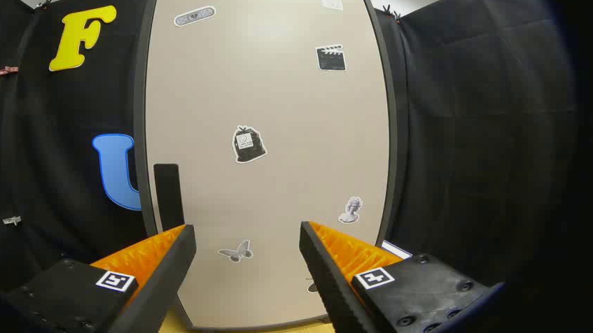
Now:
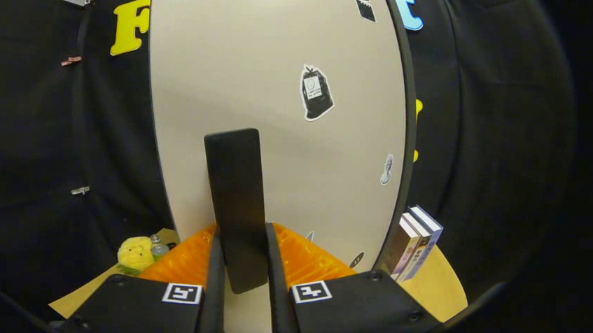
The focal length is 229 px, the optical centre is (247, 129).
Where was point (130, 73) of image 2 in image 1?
[64, 93]
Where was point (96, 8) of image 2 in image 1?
[46, 14]
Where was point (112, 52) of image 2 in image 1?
[51, 66]
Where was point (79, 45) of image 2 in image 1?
[19, 54]
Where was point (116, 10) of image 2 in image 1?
[65, 18]
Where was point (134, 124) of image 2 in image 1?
[65, 152]
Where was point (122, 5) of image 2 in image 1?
[73, 13]
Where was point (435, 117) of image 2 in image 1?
hidden
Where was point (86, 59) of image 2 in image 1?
[22, 70]
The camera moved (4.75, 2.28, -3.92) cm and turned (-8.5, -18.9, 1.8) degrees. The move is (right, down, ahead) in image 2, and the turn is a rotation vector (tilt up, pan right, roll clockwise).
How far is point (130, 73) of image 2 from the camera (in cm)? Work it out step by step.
In image 1: (64, 93)
Lens distortion: too large to triangulate
Depth ≈ 80.5 cm
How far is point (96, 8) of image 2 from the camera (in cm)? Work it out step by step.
In image 1: (46, 14)
Lens distortion: too large to triangulate
Depth ≈ 80.7 cm
